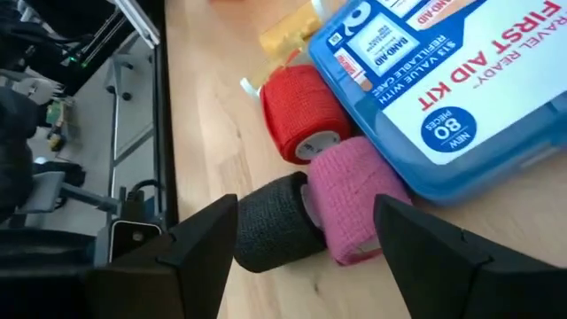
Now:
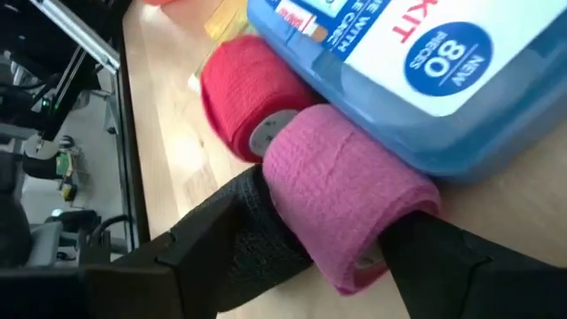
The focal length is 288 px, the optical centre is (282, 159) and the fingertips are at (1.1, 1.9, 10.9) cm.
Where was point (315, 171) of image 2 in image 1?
[346, 187]
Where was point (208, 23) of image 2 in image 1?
[263, 36]
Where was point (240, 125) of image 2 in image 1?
[294, 136]
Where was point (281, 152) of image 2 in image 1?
[326, 165]
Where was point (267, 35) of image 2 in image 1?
[323, 70]
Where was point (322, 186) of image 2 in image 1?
[347, 199]
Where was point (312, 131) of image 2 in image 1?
[351, 158]
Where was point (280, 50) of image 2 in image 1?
[332, 85]
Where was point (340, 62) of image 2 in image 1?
[378, 110]
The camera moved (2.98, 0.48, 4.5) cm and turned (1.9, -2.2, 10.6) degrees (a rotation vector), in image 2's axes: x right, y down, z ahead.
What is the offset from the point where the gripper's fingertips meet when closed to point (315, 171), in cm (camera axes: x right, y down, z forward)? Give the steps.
In image 1: (346, 187)
Lens distortion: small
Corrected for the turn = (346, 187) rotated by (-1.9, 2.2, -10.6) degrees = (363, 183)
Disparity in x = 363 - 315 = 48 px
Pixels from centre = 363 - 282 = 81 px
Depth = (focal length · move right - pixels from centre · move ahead) / disparity = (288 · 2.98 - 81 · 4.5) / 48 = (858.24 - 364.5) / 48 = 493.74 / 48 = 10.3 cm
Right of the camera = (x - centre x) · depth / focal length = (315 - 282) · 10.3 / 288 = 1.2 cm
Down from the camera = (y - centre y) · depth / focal length = (171 - 159) · 10.3 / 288 = 0.4 cm
From the fingertips = (right, down, depth) - fingertips = (1.2, 0.4, 10.3) - (1.1, 1.9, 10.9) = (0.1, -1.5, -0.6) cm
Is that point where the fingertips would close? maybe
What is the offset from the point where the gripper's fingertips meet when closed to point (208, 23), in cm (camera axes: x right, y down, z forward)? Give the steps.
In image 1: (263, 36)
Lens distortion: small
Corrected for the turn = (263, 36) rotated by (-1.9, 2.2, -10.6) degrees = (253, 52)
Disparity in x = 253 - 208 = 45 px
Pixels from centre = 253 - 282 = -29 px
Depth = (focal length · move right - pixels from centre · move ahead) / disparity = (288 · 2.98 - (-29) · 4.5) / 45 = (858.24 - (-130.5)) / 45 = 988.74 / 45 = 22.0 cm
Right of the camera = (x - centre x) · depth / focal length = (208 - 282) · 22.0 / 288 = -5.7 cm
Down from the camera = (y - centre y) · depth / focal length = (23 - 159) · 22.0 / 288 = -10.4 cm
From the fingertips = (right, down, depth) - fingertips = (-5.7, -10.4, 22.0) - (1.1, 1.9, 10.9) = (-6.8, -12.3, 11.1) cm
Is that point where the fingertips would close? no
